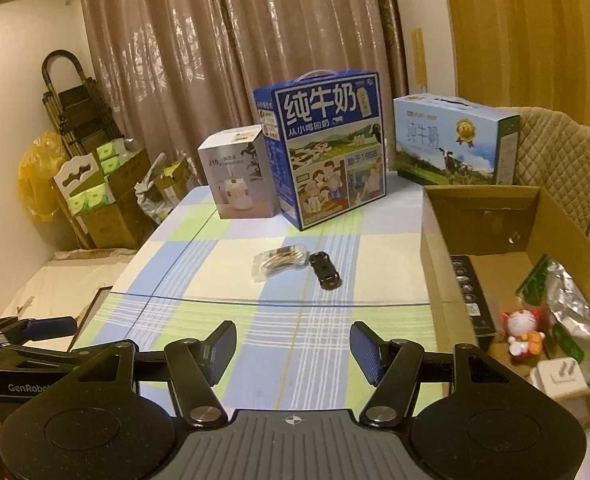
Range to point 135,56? Around 1.417 m.
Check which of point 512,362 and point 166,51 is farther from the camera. Point 166,51.
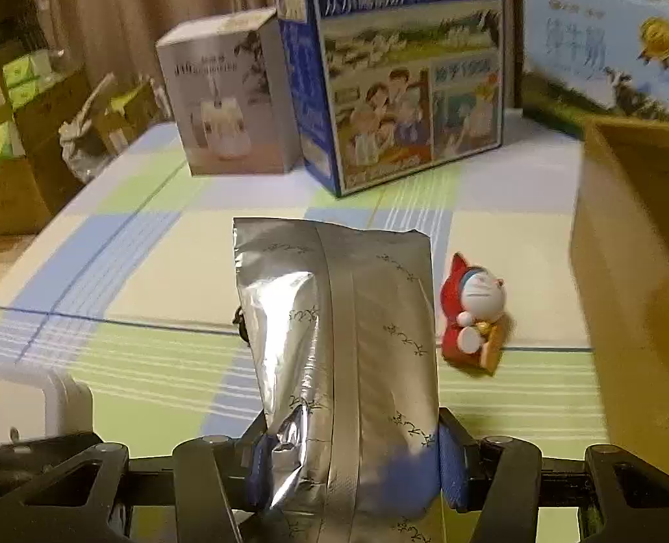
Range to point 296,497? Around 0.109 m.
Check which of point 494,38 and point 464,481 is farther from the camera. Point 494,38.
